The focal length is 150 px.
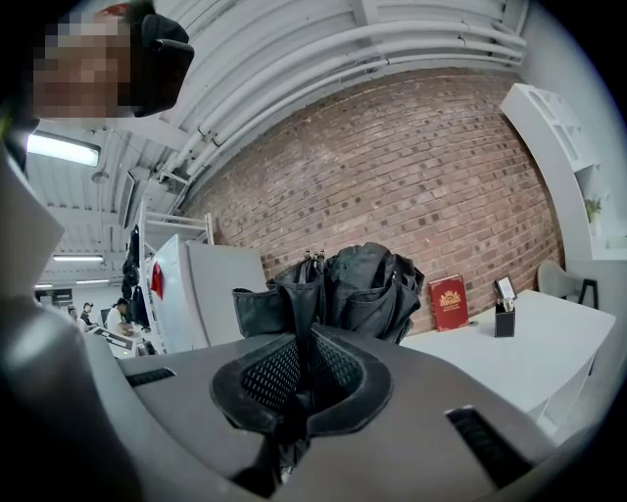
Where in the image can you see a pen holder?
(504,319)

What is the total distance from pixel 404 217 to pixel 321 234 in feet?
1.543

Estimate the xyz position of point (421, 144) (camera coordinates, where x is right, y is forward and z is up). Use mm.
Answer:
(654, 616, 657)

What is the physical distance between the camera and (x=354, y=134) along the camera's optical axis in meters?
0.767

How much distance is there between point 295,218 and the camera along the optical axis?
930mm

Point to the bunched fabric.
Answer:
[343, 279]

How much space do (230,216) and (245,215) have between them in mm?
187

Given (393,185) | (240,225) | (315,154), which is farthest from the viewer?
(240,225)

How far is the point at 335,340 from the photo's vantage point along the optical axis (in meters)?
0.083

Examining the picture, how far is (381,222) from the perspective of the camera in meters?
0.735

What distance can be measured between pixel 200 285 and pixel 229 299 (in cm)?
16.3

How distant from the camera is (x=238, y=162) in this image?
3.752 ft

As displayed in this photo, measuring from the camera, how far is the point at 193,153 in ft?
3.264

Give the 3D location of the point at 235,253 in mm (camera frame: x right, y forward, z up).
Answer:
(-414, 764, 17)

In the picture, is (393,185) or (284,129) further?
(284,129)

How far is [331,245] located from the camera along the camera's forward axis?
84.3 cm

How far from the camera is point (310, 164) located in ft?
2.901

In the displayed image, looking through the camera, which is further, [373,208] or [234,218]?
[234,218]

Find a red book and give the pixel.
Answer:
(451, 301)

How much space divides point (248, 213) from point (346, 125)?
96.1 centimetres
